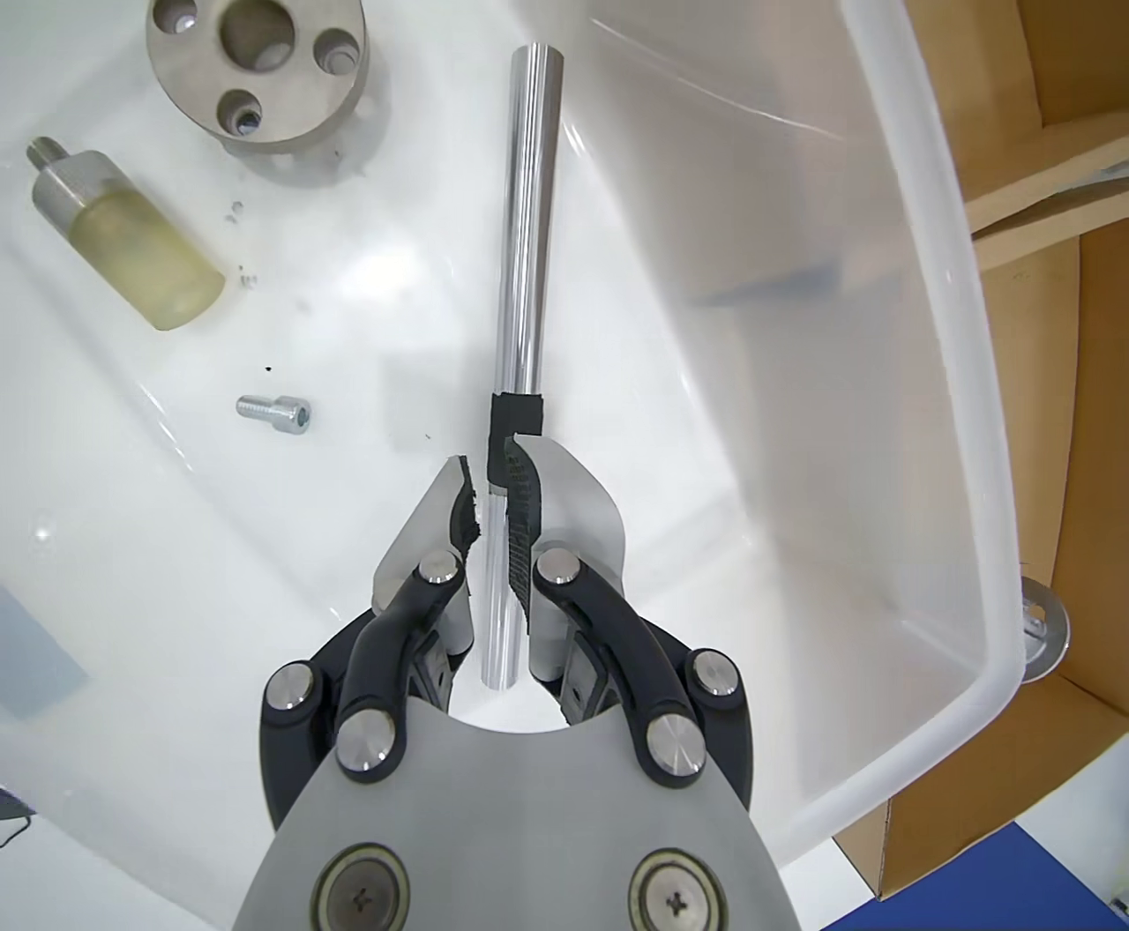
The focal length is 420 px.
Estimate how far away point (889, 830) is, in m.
0.233
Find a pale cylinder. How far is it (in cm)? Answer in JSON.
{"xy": [132, 244], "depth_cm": 11.6}
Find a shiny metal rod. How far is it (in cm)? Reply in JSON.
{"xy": [529, 220], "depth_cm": 14.0}
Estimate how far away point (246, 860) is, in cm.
19.5
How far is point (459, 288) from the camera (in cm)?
14.9
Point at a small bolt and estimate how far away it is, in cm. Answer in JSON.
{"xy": [277, 412], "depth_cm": 14.5}
